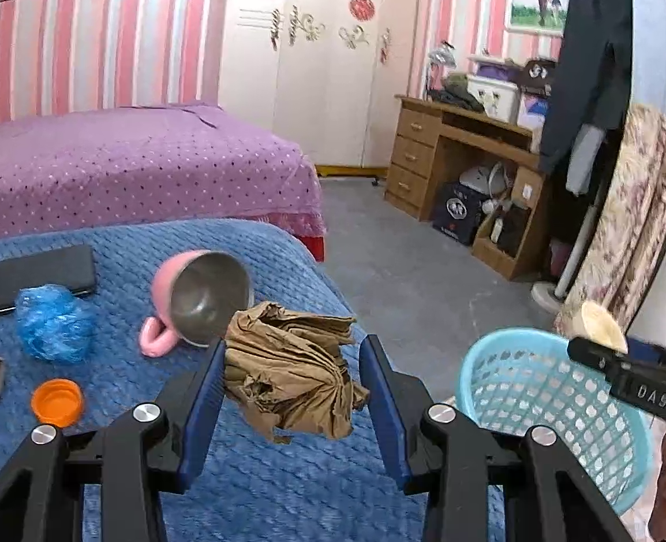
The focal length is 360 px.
which one closer to camera, the blue plastic wad located at 53,322 or the black phone located at 32,278? Answer in JSON. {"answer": "blue plastic wad"}
Which lies at the greater depth: the blue blanket located at 235,527 or the tipped pink mug located at 199,304? Answer in JSON. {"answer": "tipped pink mug"}
How far back from the lens is the orange bottle cap located at 58,401 in meters? Answer in JSON. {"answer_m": 0.183}
Which one's nearer, the surface at 273,372 or the surface at 410,411? Answer in JSON. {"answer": "surface at 410,411"}
What's the distance from my viewpoint to the surface at 253,363 in meters? Answer in JSON. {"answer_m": 0.104}
